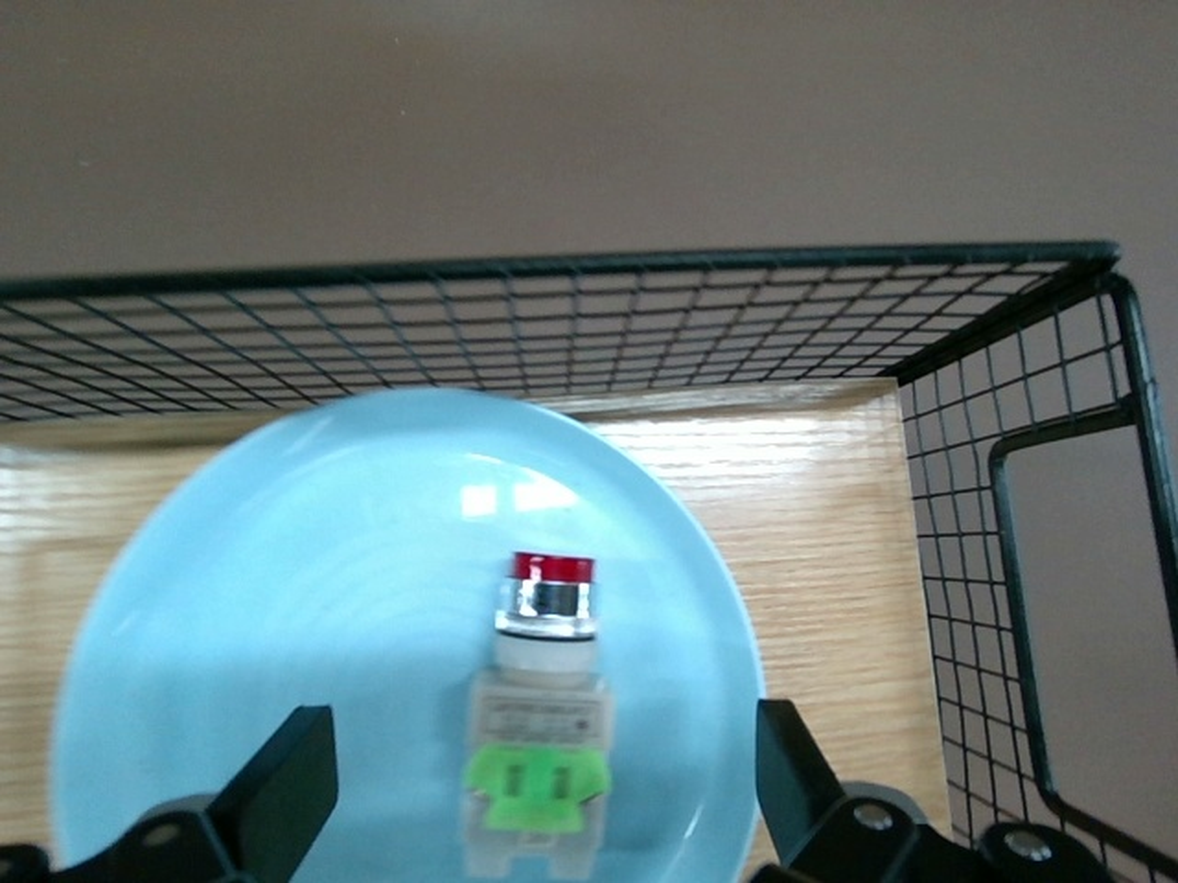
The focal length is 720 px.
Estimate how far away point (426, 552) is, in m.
0.212
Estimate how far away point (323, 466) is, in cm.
20.8
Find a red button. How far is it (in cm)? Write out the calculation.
Location: (536, 727)
Edge pixels: (469, 713), (611, 720)
Size in pixels = sqrt((611 - 469)^2 + (720 - 713)^2) = 142 px
True size: about 3.9 cm
Depth = focal length * true size / size in pixels = 720 * 3.9 / 142 = 19.8 cm
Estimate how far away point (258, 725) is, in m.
0.202
